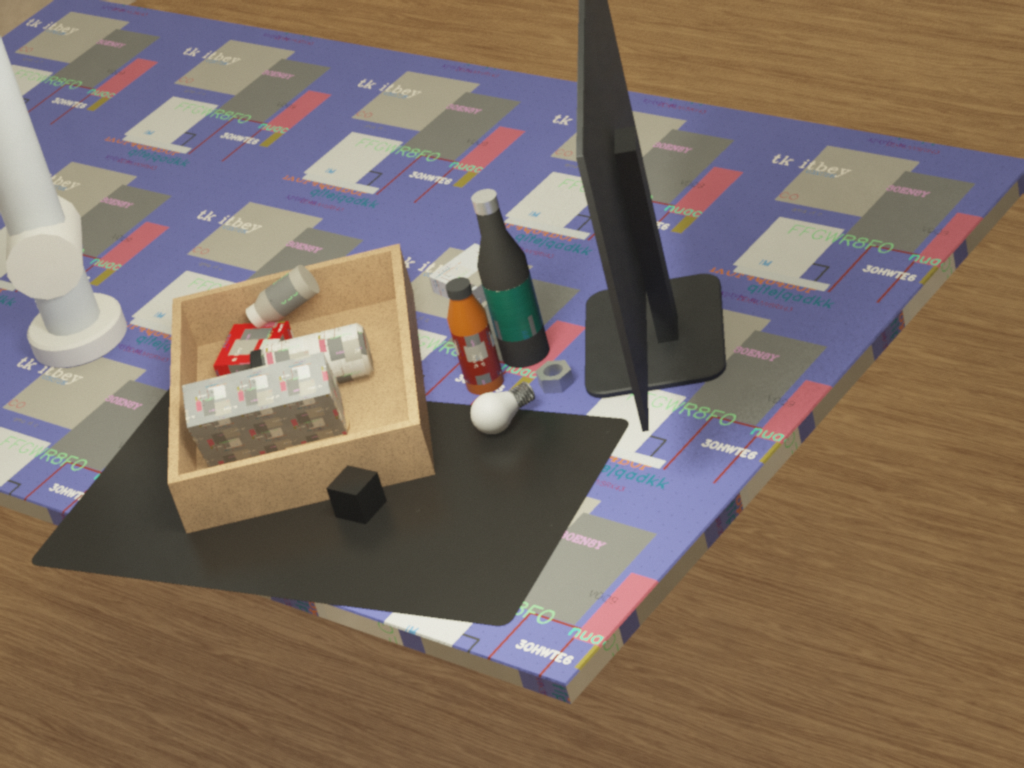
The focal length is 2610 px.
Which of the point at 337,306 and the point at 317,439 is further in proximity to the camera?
the point at 337,306

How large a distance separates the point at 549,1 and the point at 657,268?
2752mm

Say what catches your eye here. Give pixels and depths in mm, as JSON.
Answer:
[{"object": "box", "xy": [264, 409], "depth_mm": 3058}, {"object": "bulb", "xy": [500, 408], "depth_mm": 3047}]

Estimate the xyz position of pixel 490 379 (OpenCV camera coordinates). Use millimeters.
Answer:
(-26, -5, 3136)

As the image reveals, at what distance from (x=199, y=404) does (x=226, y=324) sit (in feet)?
0.97

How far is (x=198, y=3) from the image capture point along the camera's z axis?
6.12 m

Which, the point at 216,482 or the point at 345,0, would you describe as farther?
the point at 345,0

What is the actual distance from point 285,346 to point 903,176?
81.9cm

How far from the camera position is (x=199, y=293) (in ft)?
10.94

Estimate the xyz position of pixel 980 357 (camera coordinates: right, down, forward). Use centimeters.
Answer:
(78.1, -4.4, 434.7)

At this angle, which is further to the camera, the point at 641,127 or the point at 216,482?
the point at 641,127

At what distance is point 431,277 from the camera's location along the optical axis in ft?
10.94

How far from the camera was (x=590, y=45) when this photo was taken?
115.27 inches

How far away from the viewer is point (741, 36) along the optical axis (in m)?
5.41

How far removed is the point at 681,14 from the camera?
554.7 centimetres

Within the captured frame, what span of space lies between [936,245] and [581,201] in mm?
508

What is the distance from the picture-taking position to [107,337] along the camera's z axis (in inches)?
133.75

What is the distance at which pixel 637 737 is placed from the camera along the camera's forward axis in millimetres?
3795
